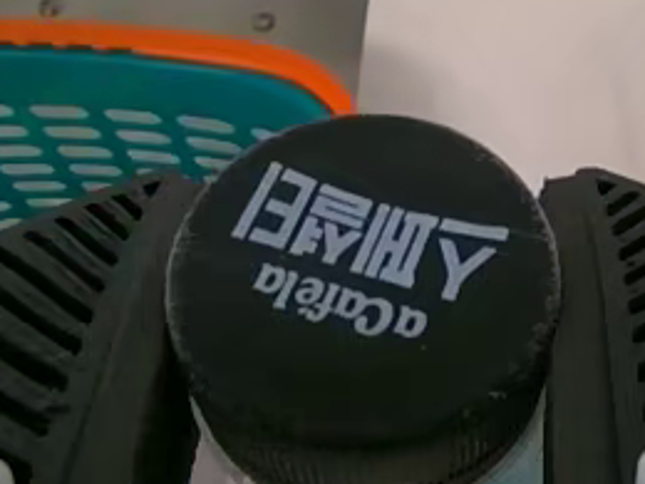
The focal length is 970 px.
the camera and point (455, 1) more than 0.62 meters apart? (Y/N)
N
